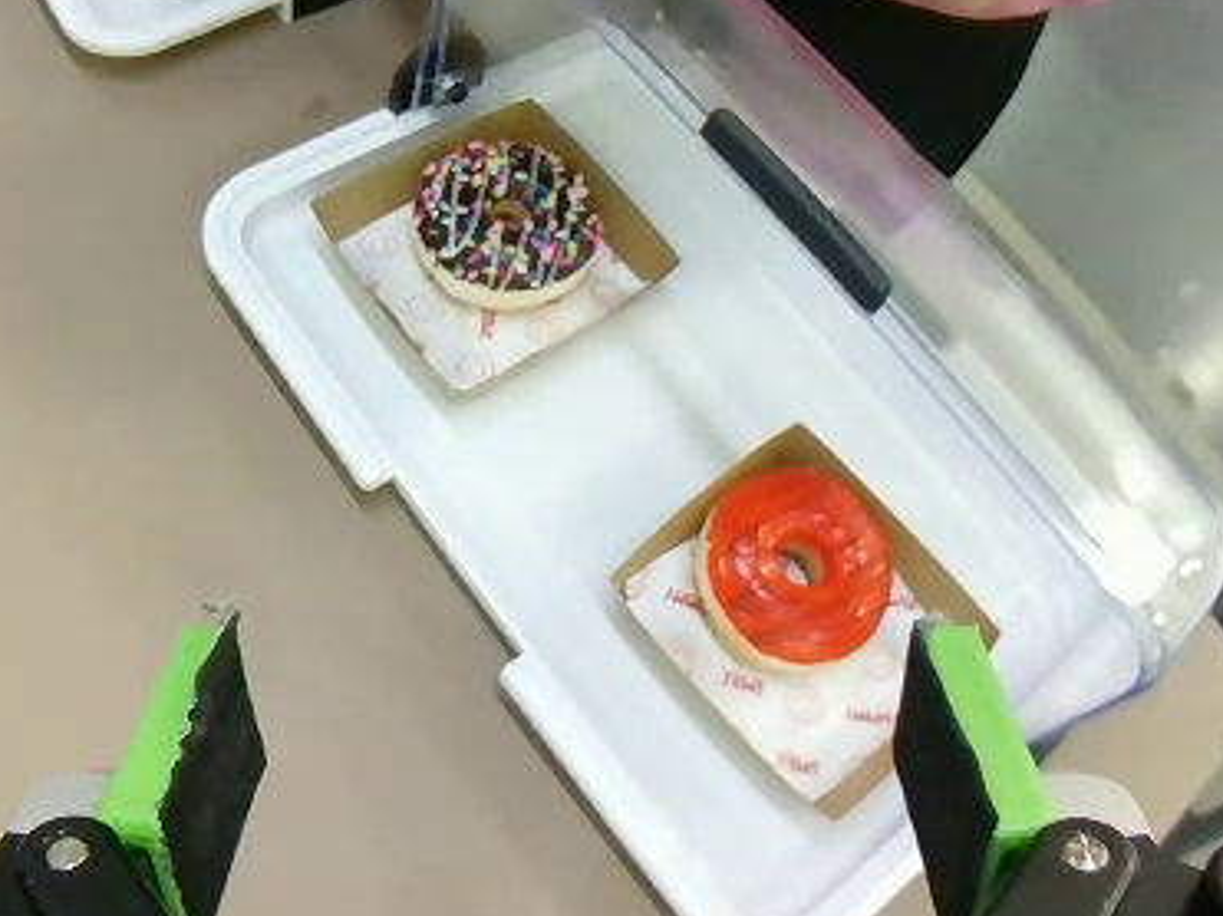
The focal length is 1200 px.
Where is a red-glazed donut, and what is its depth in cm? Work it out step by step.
Position in the image: (796, 568)
Edges: (769, 471), (817, 662)
Size in pixels = √((817 − 769)² + (662 − 471)²) = 197 px
Actual size ≈ 9.0 cm
Distance from the camera = focal length × actual size ÷ size in pixels = 1200 × 9.0 ÷ 197 = 54.8 cm
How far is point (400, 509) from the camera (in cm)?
54.0
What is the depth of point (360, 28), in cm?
69.4
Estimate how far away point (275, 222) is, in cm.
58.8
